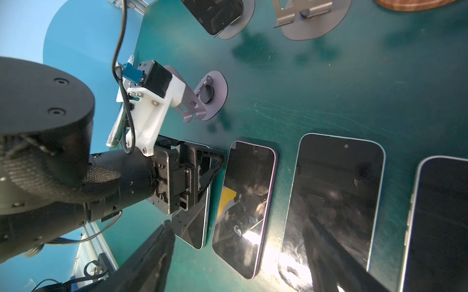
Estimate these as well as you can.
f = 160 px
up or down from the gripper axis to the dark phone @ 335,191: down
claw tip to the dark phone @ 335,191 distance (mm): 114
